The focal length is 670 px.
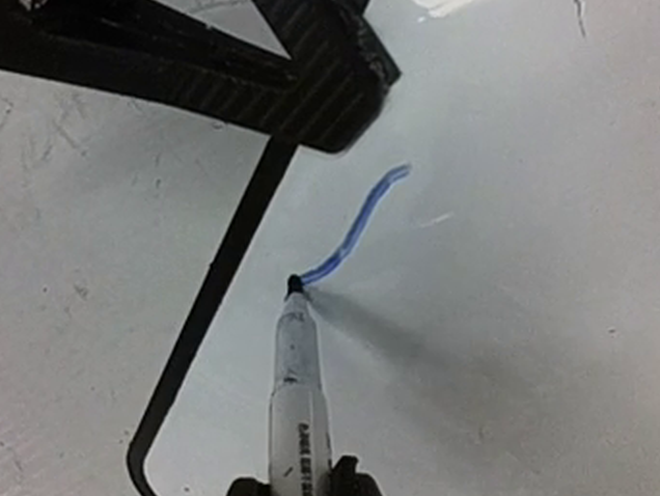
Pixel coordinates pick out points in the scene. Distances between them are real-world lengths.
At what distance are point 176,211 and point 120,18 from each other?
6.19 inches

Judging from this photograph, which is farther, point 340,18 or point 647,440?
point 647,440

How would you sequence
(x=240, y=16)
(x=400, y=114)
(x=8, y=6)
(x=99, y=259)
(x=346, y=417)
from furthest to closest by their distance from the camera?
(x=240, y=16)
(x=99, y=259)
(x=346, y=417)
(x=400, y=114)
(x=8, y=6)

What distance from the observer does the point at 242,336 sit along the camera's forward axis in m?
0.16

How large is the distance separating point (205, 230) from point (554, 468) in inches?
6.75

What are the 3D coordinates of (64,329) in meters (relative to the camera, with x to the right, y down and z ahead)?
(-0.100, 0.032, 0.239)

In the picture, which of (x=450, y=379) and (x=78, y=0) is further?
(x=450, y=379)

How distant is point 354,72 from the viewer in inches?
4.28

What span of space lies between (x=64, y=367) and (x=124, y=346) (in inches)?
0.96

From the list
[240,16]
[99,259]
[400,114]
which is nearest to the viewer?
[400,114]

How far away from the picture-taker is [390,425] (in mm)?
148

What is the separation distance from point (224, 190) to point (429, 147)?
0.543 feet

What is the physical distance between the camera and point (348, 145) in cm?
12.9

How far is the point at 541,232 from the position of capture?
12.1cm

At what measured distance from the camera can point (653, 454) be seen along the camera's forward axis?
0.426 ft

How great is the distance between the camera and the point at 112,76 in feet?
0.36

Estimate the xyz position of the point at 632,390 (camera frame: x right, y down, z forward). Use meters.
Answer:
(0.062, 0.030, 0.126)

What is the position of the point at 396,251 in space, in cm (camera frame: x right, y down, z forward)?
(1.3, 0.1, 13.4)

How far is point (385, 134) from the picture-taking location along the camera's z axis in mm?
125

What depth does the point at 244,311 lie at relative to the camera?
15.6 cm

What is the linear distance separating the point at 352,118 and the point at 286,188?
1.17 inches

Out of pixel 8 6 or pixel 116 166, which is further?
pixel 116 166

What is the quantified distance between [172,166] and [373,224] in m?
0.16
